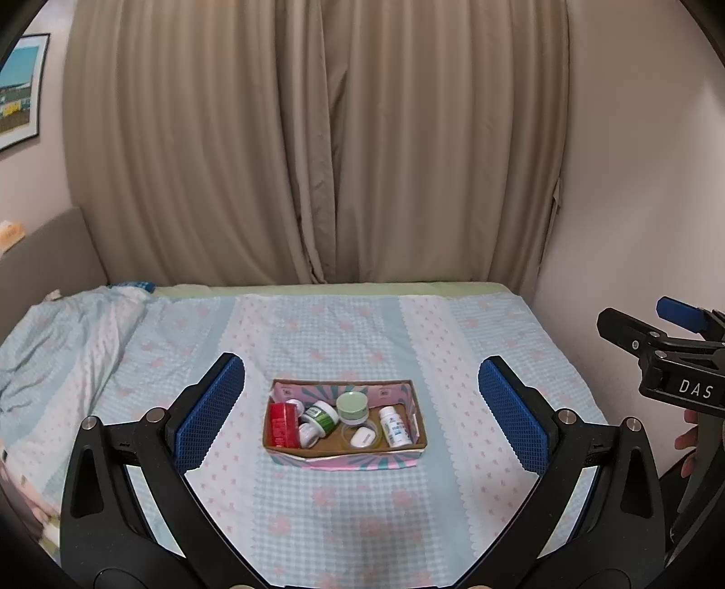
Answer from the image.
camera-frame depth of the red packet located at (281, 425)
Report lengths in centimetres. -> I'd estimate 48.5 centimetres.
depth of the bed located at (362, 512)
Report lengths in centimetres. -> I'd estimate 40.1 centimetres.
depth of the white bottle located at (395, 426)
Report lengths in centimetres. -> I'd estimate 53.5 centimetres.
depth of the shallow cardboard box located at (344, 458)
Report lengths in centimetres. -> I'd estimate 45.3 centimetres.
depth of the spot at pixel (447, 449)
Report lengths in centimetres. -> I'd estimate 52.5 centimetres.
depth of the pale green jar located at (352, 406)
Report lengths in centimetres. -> I'd estimate 54.6 centimetres.
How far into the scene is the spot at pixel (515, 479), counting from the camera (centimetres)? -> Looks like 42.9 centimetres.
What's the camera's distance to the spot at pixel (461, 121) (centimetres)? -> It's about 77.8 centimetres away.
